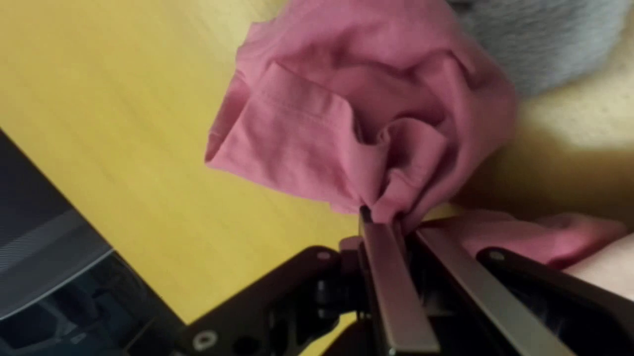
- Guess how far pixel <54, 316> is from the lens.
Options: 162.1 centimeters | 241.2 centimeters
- 241.2 centimeters
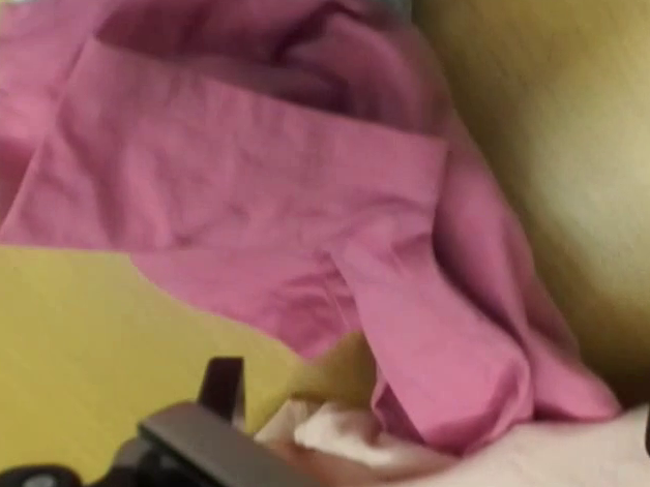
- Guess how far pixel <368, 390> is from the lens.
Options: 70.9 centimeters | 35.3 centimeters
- 35.3 centimeters
